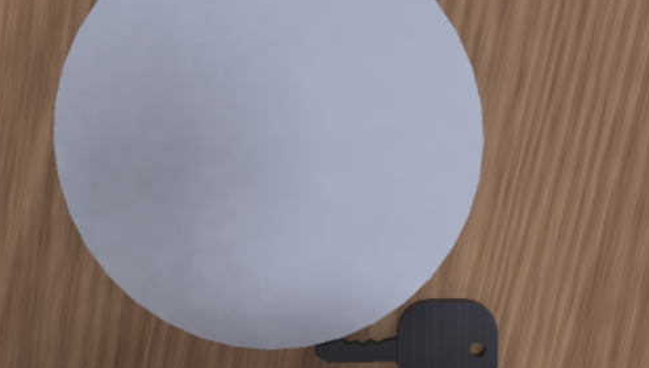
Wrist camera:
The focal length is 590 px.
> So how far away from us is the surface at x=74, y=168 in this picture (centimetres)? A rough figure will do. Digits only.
15
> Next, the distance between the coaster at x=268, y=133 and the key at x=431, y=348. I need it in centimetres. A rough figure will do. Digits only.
7
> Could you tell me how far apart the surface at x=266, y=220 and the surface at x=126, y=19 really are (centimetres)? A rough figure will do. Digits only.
6
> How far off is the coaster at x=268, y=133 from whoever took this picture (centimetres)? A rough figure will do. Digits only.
14
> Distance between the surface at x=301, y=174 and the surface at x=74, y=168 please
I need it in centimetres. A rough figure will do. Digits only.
6
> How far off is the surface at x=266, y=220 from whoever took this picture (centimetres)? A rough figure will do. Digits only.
14
